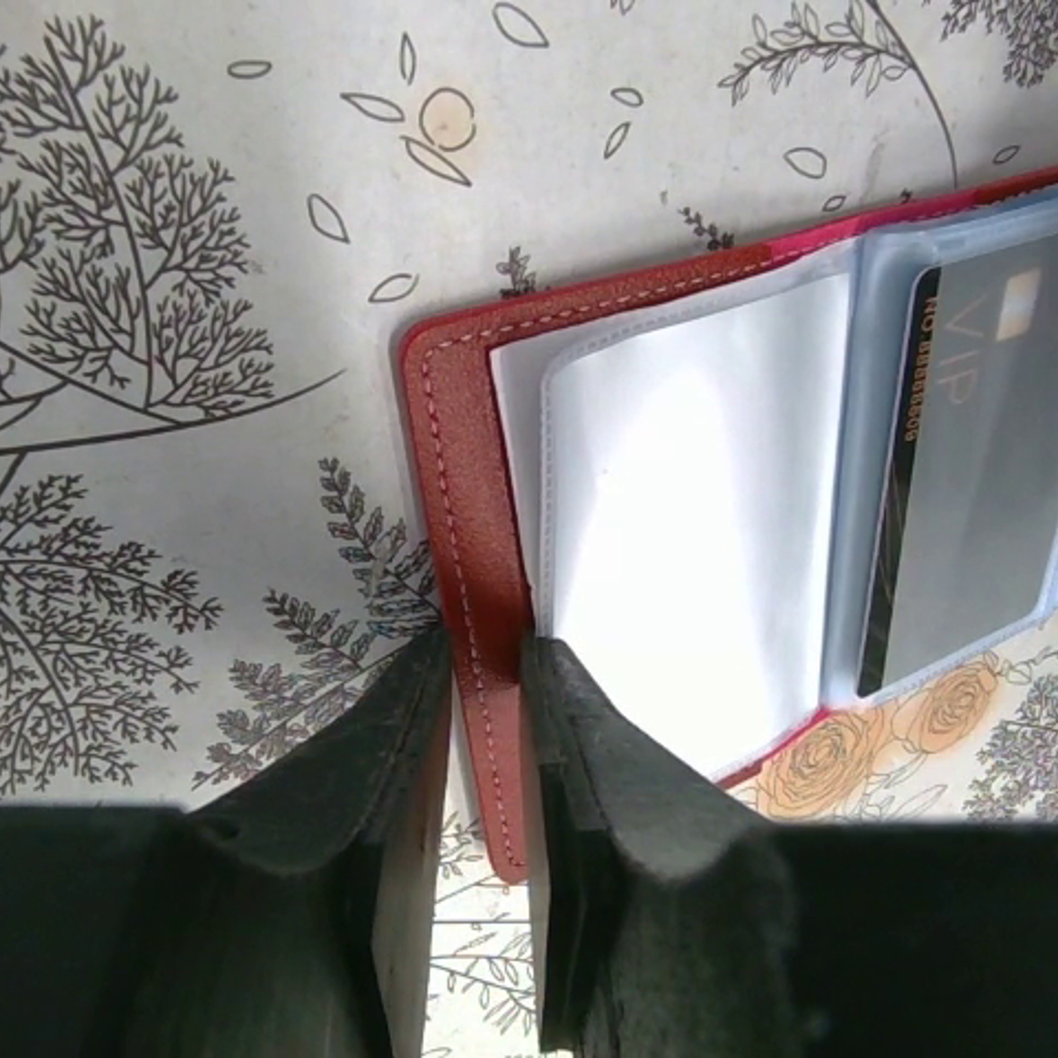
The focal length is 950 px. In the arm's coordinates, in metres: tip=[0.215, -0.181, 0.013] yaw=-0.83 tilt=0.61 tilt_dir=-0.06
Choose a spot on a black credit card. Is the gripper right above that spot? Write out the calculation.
Black credit card: at (1008, 309)
Where the gripper would land: (488, 658)
Error right in the image ≈ 0.093 m
Error up in the image ≈ 0.047 m
Image right, in the arm's axes = (cos(yaw), sin(yaw)) = (cos(-0.83), sin(-0.83)) = (0.675, -0.738)
Image up, in the arm's axes = (-sin(yaw), cos(yaw)) = (0.738, 0.675)
Move = error right * image right + error up * image up = 0.093 * (0.675, -0.738) + 0.047 * (0.738, 0.675) = (0.097, -0.037) m
Goal = tip + move = (0.215, -0.181) + (0.097, -0.037) = (0.312, -0.218) m
Distance to move = sqrt(0.097^2 + (-0.037)^2) = 0.104 m
Lined up (within 0.02 m)? 0.104 >= 0.02, so no
